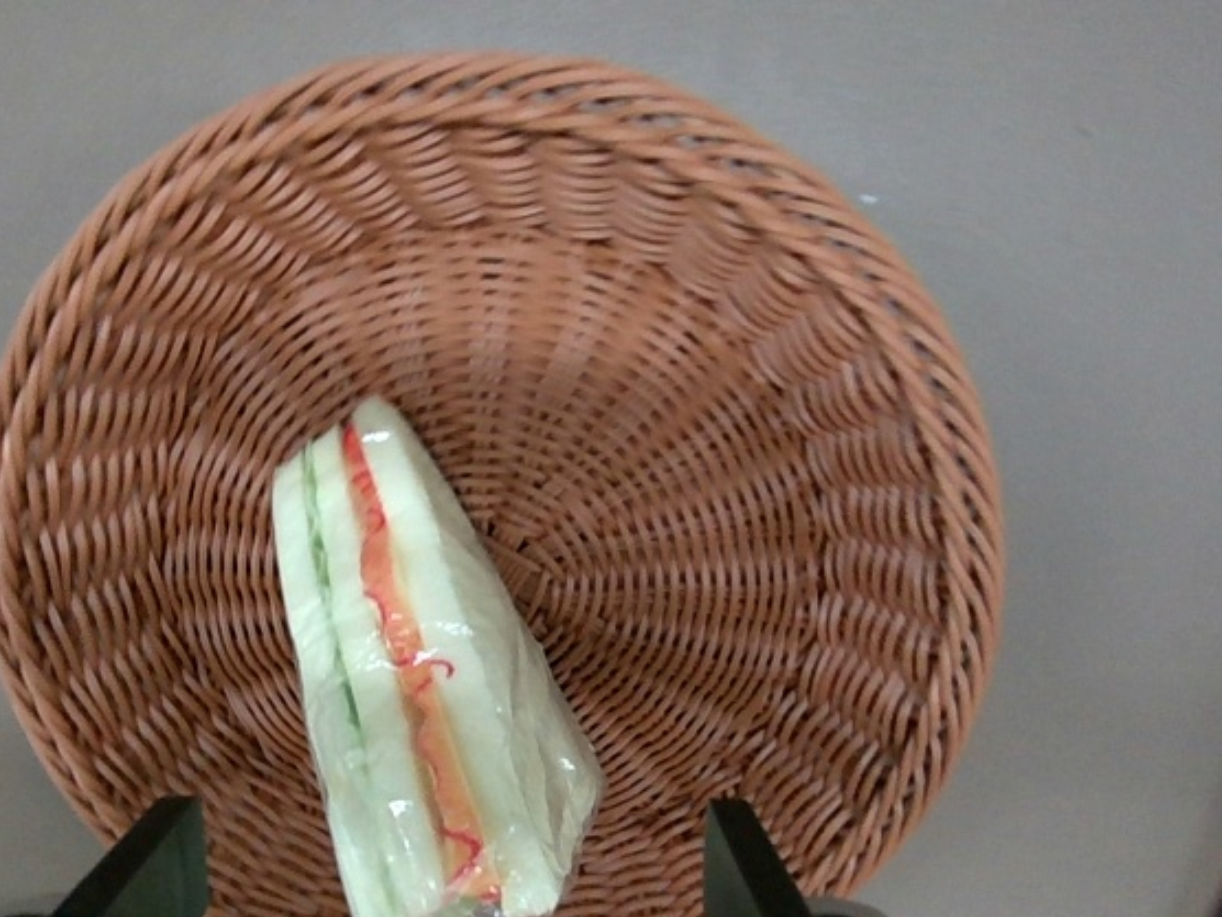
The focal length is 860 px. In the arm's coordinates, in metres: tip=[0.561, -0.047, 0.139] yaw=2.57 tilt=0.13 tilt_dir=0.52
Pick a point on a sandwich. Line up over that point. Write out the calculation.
Sandwich: pixel (420, 726)
Spot straight below the gripper: (482, 712)
Offset right in the image ≈ -0.015 m
Offset up in the image ≈ -0.004 m
Image right, in the arm's axes = (cos(yaw), sin(yaw)) = (cos(2.57), sin(2.57)) = (-0.841, 0.541)
Image up, in the arm's axes = (-sin(yaw), cos(yaw)) = (-0.541, -0.841)
Move = offset right * image right + offset up * image up = -0.015 * (-0.841, 0.541) + (-0.004) * (-0.541, -0.841) = (0.015, -0.005) m
Target = tip + move = (0.561, -0.047) + (0.015, -0.005) = (0.576, -0.052) m
Distance to move = sqrt(0.015^2 + (-0.005)^2) = 0.016 m
Lined up already (within 0.02 m)? 0.016 < 0.02, so yes
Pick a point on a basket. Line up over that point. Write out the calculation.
Basket: pixel (739, 394)
Spot straight below the gripper: (482, 712)
Offset right in the image ≈ 0.072 m
Offset up in the image ≈ 0.065 m
Image right, in the arm's axes = (cos(yaw), sin(yaw)) = (cos(2.57), sin(2.57)) = (-0.841, 0.541)
Image up, in the arm's axes = (-sin(yaw), cos(yaw)) = (-0.541, -0.841)
Move = offset right * image right + offset up * image up = 0.072 * (-0.841, 0.541) + 0.065 * (-0.541, -0.841) = (-0.096, -0.016) m
Target = tip + move = (0.561, -0.047) + (-0.096, -0.016) = (0.465, -0.063) m
Distance to move = sqrt((-0.096)^2 + (-0.016)^2) = 0.097 m
Lined up already (within 0.02 m)? 0.097 >= 0.02, so no
